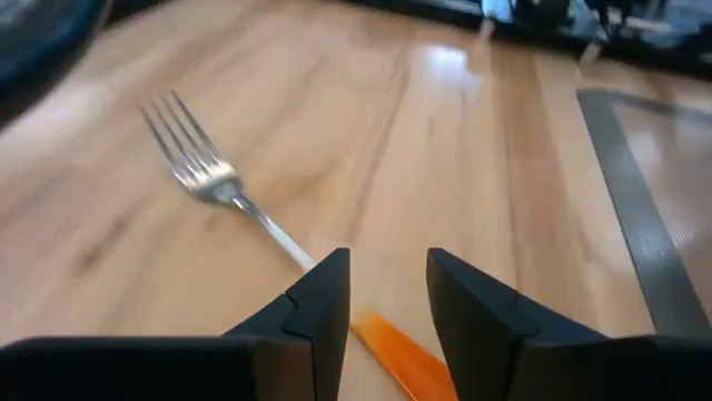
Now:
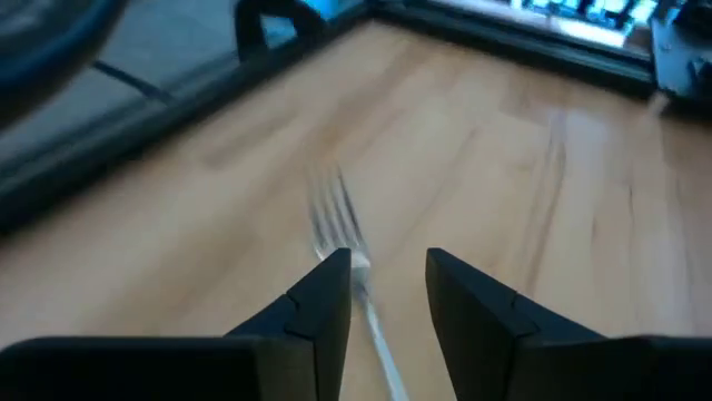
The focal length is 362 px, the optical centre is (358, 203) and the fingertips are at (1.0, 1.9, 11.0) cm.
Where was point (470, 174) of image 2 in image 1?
[316, 96]
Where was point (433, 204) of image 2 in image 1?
[280, 121]
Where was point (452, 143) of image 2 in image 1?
[300, 71]
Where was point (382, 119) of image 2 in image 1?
[229, 55]
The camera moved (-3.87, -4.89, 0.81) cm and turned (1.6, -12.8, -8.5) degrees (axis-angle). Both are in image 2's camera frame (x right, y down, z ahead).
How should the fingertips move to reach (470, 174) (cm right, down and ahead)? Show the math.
Same point in image 1: (316, 96)
Lens distortion: small
Without the rotation = (316, 96) rotated by (-1.6, 12.8, 8.5) degrees = (412, 108)
Disparity in y = 108 - 174 = -66 px
Pixels from centre = 108 - 203 = -95 px
Depth = (focal length * move down - pixels from centre * move ahead) / disparity = (362 * (-4.89) - (-95) * 0.81) / (-66) = (-1770.18 - (-76.95)) / (-66) = -1693.23 / (-66) = 25.7 cm
Right of the camera = (x - centre x) * depth / focal length = (470 - 358) * 25.7 / 362 = 8.0 cm
Down from the camera = (y - centre y) * depth / focal length = (174 - 203) * 25.7 / 362 = -2.1 cm
From the fingertips = (right, down, depth) - fingertips = (8.0, -2.1, 25.7) - (1.0, 1.9, 11.0) = (7.0, -4.0, 14.7) cm
Between the fingers? no
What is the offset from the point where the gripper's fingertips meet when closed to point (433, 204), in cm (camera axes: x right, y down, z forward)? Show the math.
Same point in image 1: (280, 121)
Lens distortion: small
Without the rotation = (280, 121) rotated by (-1.6, 12.8, 8.5) degrees = (374, 129)
Disparity in y = 129 - 204 = -75 px
Pixels from centre = 129 - 203 = -74 px
Depth = (focal length * move down - pixels from centre * move ahead) / disparity = (362 * (-4.89) - (-74) * 0.81) / (-75) = (-1770.18 - (-59.94)) / (-75) = -1710.24 / (-75) = 22.8 cm
Right of the camera = (x - centre x) * depth / focal length = (433 - 358) * 22.8 / 362 = 4.7 cm
Down from the camera = (y - centre y) * depth / focal length = (204 - 203) * 22.8 / 362 = 0.1 cm
From the fingertips = (right, down, depth) - fingertips = (4.7, 0.1, 22.8) - (1.0, 1.9, 11.0) = (3.7, -1.8, 11.8) cm
Between the fingers? no
